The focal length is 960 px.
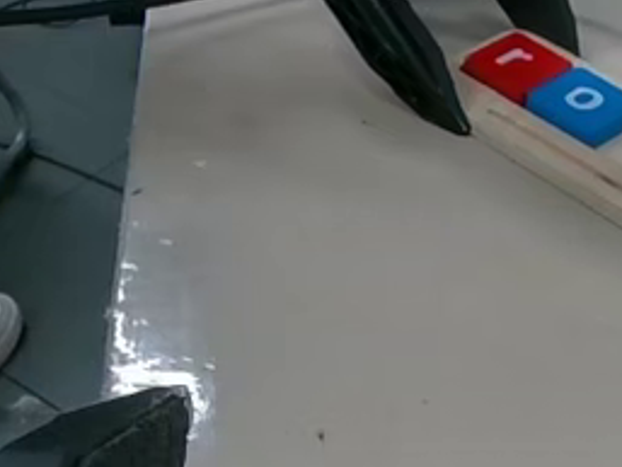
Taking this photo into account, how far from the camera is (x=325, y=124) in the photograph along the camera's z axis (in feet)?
1.179

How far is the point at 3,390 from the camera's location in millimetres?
1191

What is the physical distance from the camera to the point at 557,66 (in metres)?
0.350

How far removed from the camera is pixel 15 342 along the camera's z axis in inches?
48.76

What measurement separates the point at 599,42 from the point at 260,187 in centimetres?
16.1

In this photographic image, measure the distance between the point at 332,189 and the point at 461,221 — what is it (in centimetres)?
4.7

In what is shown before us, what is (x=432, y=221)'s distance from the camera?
1.030ft

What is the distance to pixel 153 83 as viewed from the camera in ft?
1.262

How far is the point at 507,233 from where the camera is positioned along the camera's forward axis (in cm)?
30.6

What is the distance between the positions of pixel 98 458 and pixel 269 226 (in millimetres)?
244

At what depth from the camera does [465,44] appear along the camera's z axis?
0.396 metres

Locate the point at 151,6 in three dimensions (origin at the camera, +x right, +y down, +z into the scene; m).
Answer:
(-0.065, -0.093, 0.417)

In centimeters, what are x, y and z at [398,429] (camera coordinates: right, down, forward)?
(2.3, 5.3, 25.3)

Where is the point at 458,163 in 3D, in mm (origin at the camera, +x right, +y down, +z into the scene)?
(52, -24, 334)

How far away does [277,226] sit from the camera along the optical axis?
32.0 centimetres

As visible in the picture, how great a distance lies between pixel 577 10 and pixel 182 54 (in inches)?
6.59
